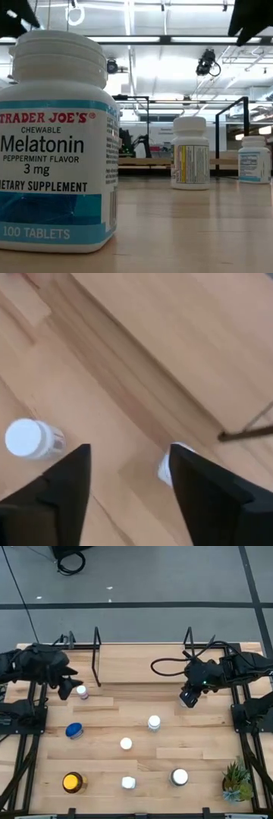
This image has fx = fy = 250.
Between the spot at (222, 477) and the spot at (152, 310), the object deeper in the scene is the spot at (152, 310).
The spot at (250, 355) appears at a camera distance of 33.9 centimeters.
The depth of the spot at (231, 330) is 34.7 centimeters.
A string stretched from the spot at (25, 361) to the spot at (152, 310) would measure 21.5 centimeters.
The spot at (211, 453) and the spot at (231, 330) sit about 17.1 centimeters from each other.
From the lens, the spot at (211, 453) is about 35.8 centimeters away.
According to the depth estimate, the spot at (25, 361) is 38.5 centimeters from the camera.
